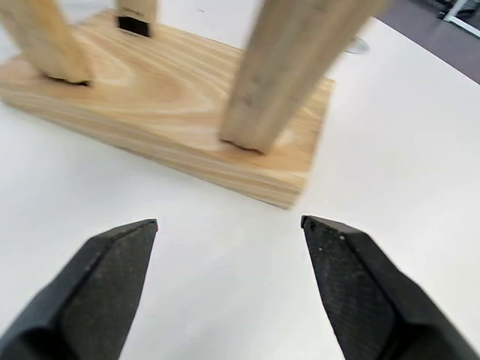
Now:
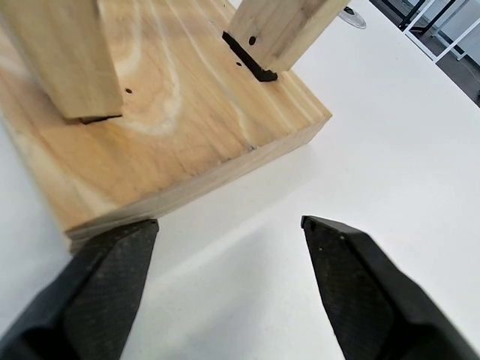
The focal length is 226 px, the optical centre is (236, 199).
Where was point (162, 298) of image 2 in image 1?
[179, 334]
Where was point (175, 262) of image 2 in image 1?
[189, 306]
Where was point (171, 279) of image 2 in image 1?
[186, 319]
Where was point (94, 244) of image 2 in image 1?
on the gripper
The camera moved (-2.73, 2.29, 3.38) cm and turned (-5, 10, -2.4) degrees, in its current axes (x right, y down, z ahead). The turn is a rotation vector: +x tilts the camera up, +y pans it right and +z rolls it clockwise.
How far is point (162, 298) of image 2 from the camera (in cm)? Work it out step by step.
Same point in image 1: (179, 334)
Lens distortion: small
With the camera's turn undone = (179, 334) rotated by (5, -10, 2.4) degrees = (133, 313)
Disparity in x = 133 - 162 = -29 px
Pixels from centre = 133 - 236 = -103 px
Depth = (focal length × move right - pixels from centre × move ahead) / disparity = (226 × (-2.73) - (-103) × 3.38) / (-29) = (-616.98 - (-348.14)) / (-29) = -268.84 / (-29) = 9.3 cm
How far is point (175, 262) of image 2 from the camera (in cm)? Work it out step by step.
Same point in image 1: (189, 306)
Lens distortion: small
With the camera's turn undone = (189, 306) rotated by (5, -10, 2.4) degrees = (144, 285)
Disparity in x = 144 - 175 = -31 px
Pixels from centre = 144 - 236 = -92 px
Depth = (focal length × move right - pixels from centre × move ahead) / disparity = (226 × (-2.73) - (-92) × 3.38) / (-31) = (-616.98 - (-310.96)) / (-31) = -306.02 / (-31) = 9.9 cm
